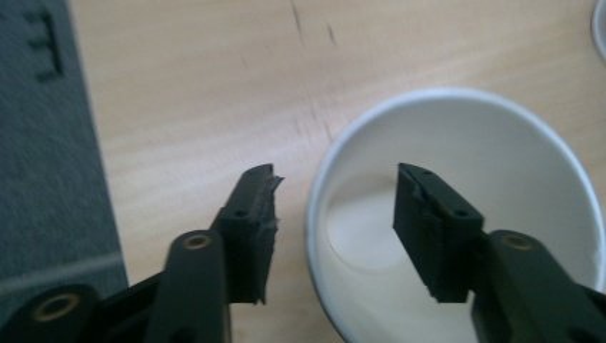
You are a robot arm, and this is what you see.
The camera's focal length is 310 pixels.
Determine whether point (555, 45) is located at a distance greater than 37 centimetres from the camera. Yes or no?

no

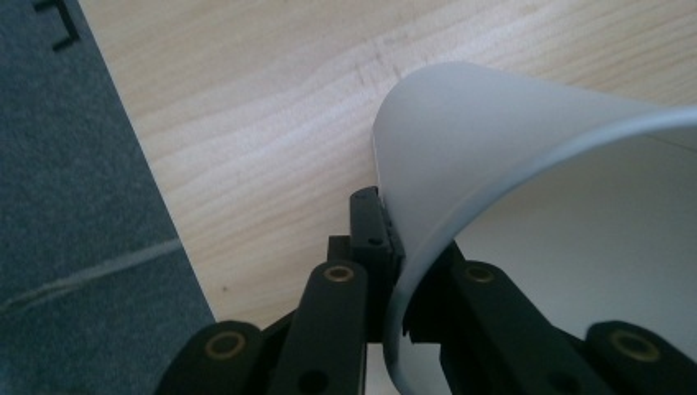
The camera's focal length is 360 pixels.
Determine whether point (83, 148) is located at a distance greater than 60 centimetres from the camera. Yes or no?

yes

